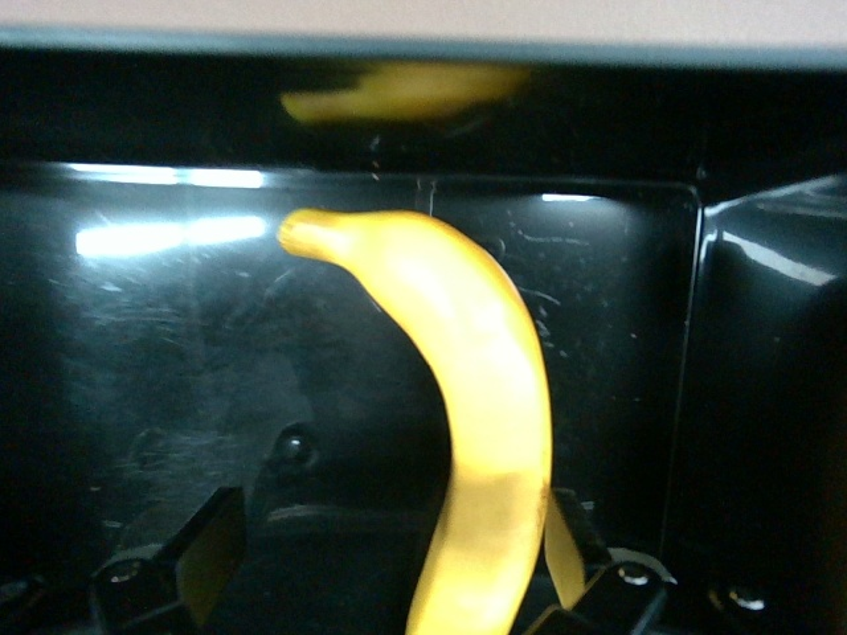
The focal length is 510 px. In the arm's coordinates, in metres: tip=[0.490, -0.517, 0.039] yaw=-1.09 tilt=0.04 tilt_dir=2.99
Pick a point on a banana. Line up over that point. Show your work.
Banana: at (447, 294)
Where the gripper would land: (404, 465)
Offset right in the image ≈ 0.017 m
Offset up in the image ≈ 0.071 m
Image right, in the arm's axes = (cos(yaw), sin(yaw)) = (cos(-1.09), sin(-1.09)) = (0.462, -0.887)
Image up, in the arm's axes = (-sin(yaw), cos(yaw)) = (0.887, 0.462)
Move = offset right * image right + offset up * image up = 0.017 * (0.462, -0.887) + 0.071 * (0.887, 0.462) = (0.071, 0.018) m
Goal = tip + move = (0.490, -0.517) + (0.071, 0.018) = (0.561, -0.499) m
Distance to move = sqrt(0.071^2 + 0.018^2) = 0.073 m
Lined up before moving (within 0.02 m)? 0.073 >= 0.02, so no
